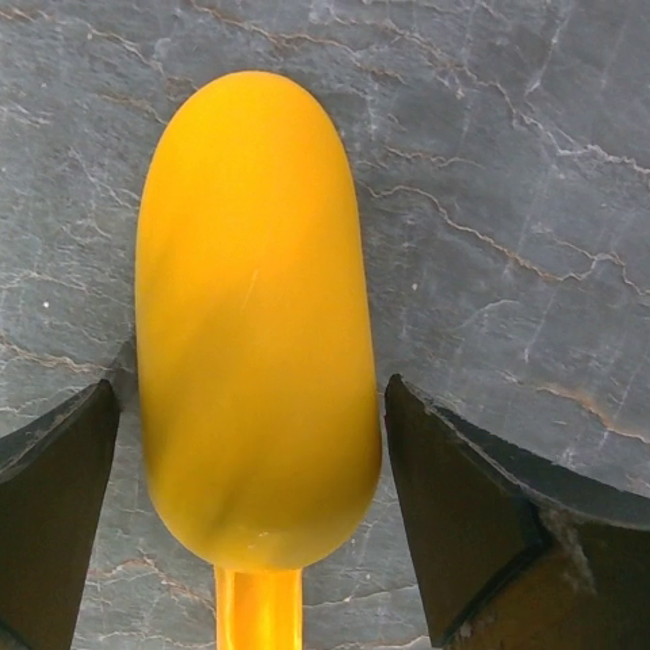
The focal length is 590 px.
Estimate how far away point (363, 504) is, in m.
0.133
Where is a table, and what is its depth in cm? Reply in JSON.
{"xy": [618, 164], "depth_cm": 16.0}
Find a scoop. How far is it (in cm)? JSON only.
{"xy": [255, 312], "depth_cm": 12.3}
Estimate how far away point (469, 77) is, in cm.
14.6
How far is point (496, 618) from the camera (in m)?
0.082
